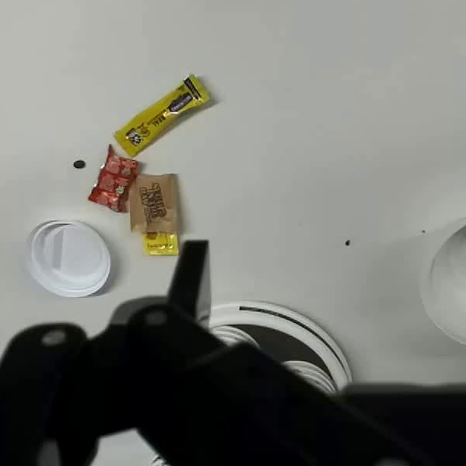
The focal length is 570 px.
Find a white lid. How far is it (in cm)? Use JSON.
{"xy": [70, 257], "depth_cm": 62.2}
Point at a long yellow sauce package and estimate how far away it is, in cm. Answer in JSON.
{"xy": [162, 116], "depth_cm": 54.5}
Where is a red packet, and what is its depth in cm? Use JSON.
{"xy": [115, 182], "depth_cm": 57.7}
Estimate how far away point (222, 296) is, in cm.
62.5
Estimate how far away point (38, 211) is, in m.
0.609
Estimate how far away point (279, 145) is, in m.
0.554
